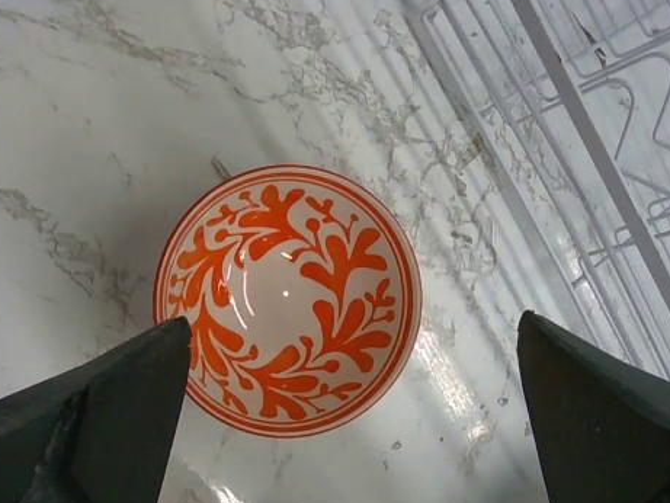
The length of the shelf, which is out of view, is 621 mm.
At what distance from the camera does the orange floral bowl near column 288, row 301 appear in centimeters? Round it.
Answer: about 29cm
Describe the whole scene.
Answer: A round bowl with an orange leafy pattern sits on a white marble-look surface with grey veining. A pale wire rack is at the upper right, and two dark gripper fingers reach in from the lower left and lower right.
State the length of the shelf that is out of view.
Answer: The shelf is 621 mm long.
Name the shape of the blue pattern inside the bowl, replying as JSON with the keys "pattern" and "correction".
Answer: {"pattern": "leafy, floral sprigs", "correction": "The pattern is orange, not blue."}
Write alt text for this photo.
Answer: Patterned bowl on a marble-look surface beside a wire rack, seen from above between two dark gripper fingers.
